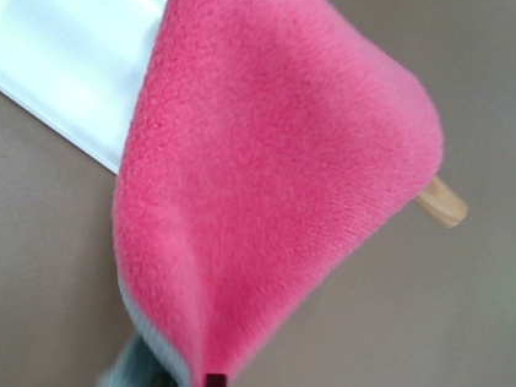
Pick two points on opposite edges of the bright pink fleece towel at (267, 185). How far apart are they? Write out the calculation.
Real size ≈ 9.3 cm
Edges: (126, 145), (385, 220)
Size in the image = √((385 - 126)² + (220 - 145)²) = 270 px
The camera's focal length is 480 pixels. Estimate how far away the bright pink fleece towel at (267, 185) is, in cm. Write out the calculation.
Distance from the camera = focal length × real size / size in the image = 480 × 9.3 / 270 = 16.5 cm
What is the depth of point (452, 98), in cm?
39.6
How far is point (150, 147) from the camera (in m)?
0.143
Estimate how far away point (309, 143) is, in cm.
15.7
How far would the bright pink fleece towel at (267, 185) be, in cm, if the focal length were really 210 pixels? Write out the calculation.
Distance from the camera = focal length × real size / size in the image = 210 × 9.3 / 270 = 7.2 cm
